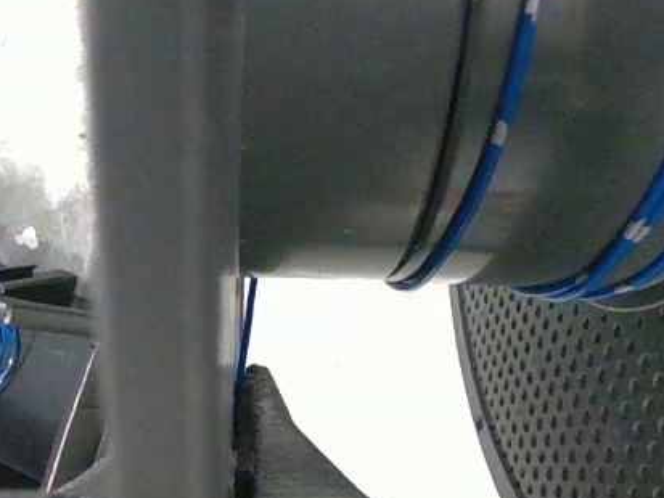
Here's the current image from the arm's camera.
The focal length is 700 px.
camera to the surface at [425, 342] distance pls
0.31 meters
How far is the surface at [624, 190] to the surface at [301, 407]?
0.23 meters
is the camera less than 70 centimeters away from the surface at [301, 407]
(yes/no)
Yes
